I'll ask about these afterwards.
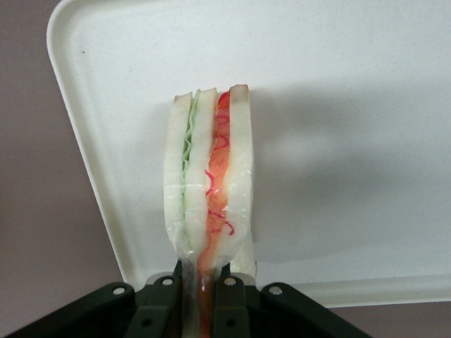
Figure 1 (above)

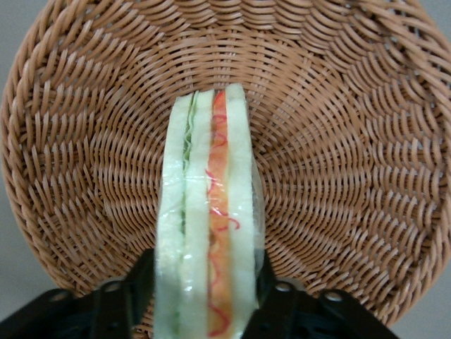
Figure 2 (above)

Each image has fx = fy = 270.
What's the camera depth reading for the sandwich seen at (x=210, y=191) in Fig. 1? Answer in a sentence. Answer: From the lens, the sandwich seen at (x=210, y=191) in Fig. 1 is about 14.3 cm away.
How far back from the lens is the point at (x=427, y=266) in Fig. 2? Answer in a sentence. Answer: The point at (x=427, y=266) in Fig. 2 is at a depth of 17.1 cm.
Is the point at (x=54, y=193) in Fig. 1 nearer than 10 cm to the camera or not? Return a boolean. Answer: False
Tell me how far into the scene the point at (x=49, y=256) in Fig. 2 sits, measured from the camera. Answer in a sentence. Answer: The depth of the point at (x=49, y=256) in Fig. 2 is 20.3 cm.
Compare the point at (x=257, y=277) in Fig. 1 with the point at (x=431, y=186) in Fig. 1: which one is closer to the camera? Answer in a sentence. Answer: Between the point at (x=257, y=277) in Fig. 1 and the point at (x=431, y=186) in Fig. 1, the one that comes first in depth is the point at (x=431, y=186) in Fig. 1.
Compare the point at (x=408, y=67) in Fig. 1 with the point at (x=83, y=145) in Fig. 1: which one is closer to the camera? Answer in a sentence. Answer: Between the point at (x=408, y=67) in Fig. 1 and the point at (x=83, y=145) in Fig. 1, the one that comes first in depth is the point at (x=408, y=67) in Fig. 1.
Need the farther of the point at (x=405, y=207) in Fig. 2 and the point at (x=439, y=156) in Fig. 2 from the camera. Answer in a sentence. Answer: Comparing the point at (x=439, y=156) in Fig. 2 and the point at (x=405, y=207) in Fig. 2, the more distant object is the point at (x=405, y=207) in Fig. 2.
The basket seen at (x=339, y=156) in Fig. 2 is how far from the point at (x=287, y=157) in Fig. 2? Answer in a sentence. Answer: The Euclidean distance from the point at (x=287, y=157) in Fig. 2 to the basket seen at (x=339, y=156) in Fig. 2 measures 3.8 cm.
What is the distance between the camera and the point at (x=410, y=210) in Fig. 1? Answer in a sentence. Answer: Measured from the camera, the point at (x=410, y=210) in Fig. 1 is 21.7 cm away.
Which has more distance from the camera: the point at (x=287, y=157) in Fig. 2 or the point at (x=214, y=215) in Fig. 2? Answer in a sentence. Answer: In terms of distance to the camera, between the point at (x=214, y=215) in Fig. 2 and the point at (x=287, y=157) in Fig. 2 the larger belongs to the point at (x=287, y=157) in Fig. 2.
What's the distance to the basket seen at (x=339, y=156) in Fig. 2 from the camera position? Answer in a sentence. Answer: The basket seen at (x=339, y=156) in Fig. 2 is at a depth of 19.8 cm.
